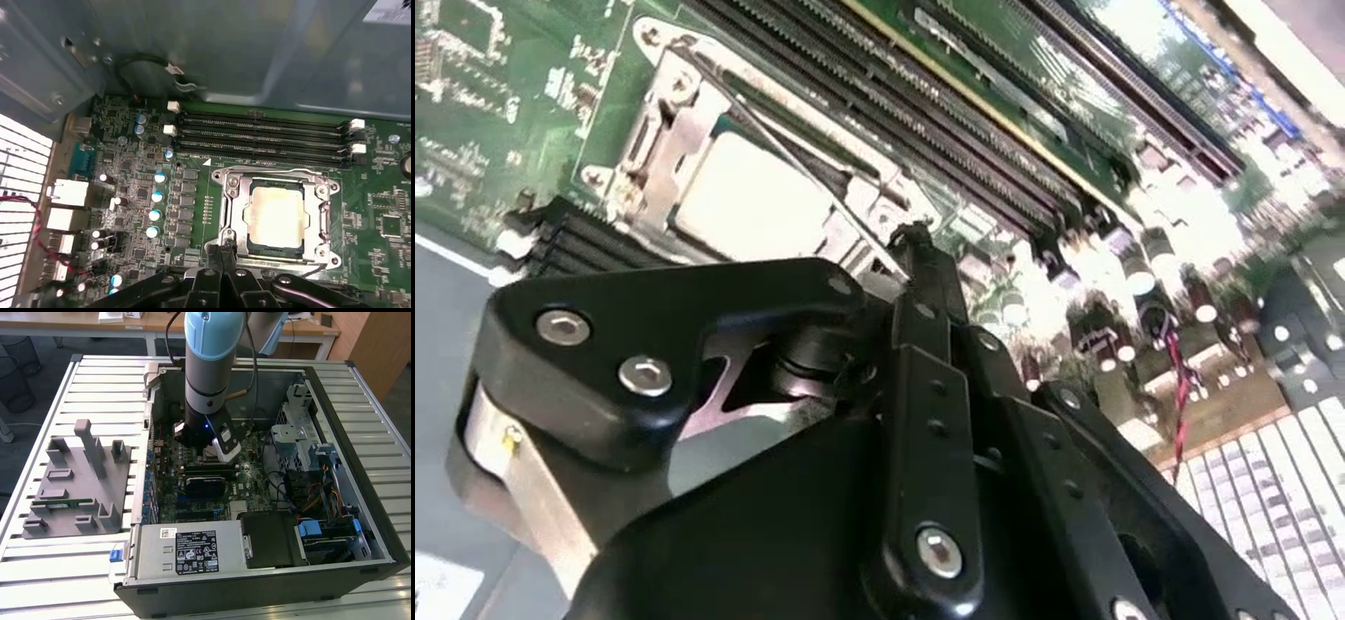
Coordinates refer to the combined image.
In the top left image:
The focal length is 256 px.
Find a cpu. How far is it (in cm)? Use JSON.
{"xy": [276, 217], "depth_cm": 19.3}
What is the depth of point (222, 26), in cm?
13.9
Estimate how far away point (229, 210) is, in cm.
19.7
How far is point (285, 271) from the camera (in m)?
0.190
